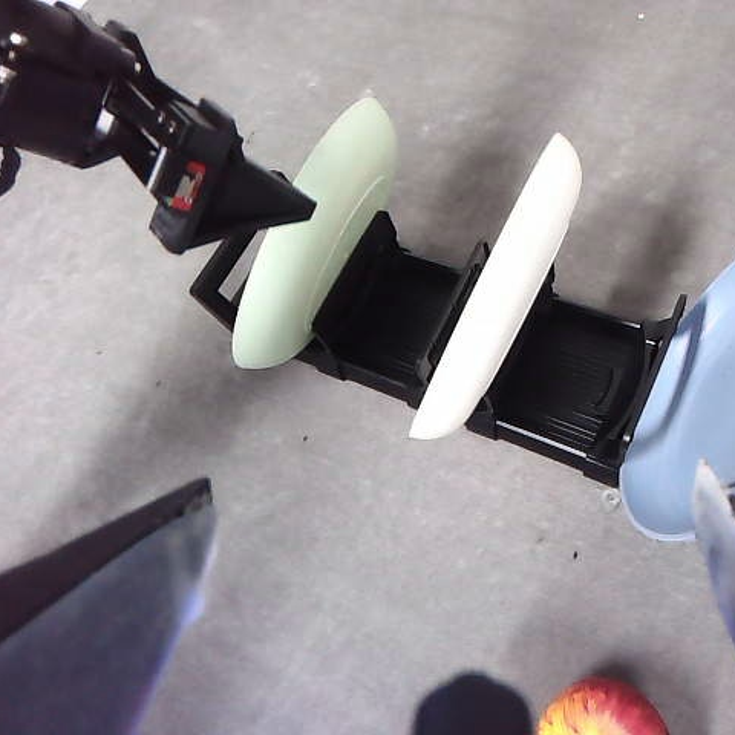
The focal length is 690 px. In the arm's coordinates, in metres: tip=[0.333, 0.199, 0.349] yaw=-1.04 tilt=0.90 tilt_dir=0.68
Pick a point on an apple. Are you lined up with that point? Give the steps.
Apple: pixel (604, 712)
Going straight down, the gripper lands at: (556, 675)
Error right in the picture: about 0.026 m
Error up in the picture: about -0.023 m
Picture right, in the arm's axes = (cos(yaw), sin(yaw)) = (cos(-1.04), sin(-1.04)) = (0.506, -0.862)
Picture up, in the arm's axes = (-sin(yaw), cos(yaw)) = (0.862, 0.506)
Move = error right * picture right + error up * picture up = 0.026 * (0.506, -0.862) + (-0.023) * (0.862, 0.506) = (-0.007, -0.034) m
Goal = tip + move = (0.333, 0.199) + (-0.007, -0.034) = (0.326, 0.165) m
Distance to move = sqrt((-0.007)^2 + (-0.034)^2) = 0.035 m
Lined up (within 0.02 m)? 0.035 >= 0.02, so no
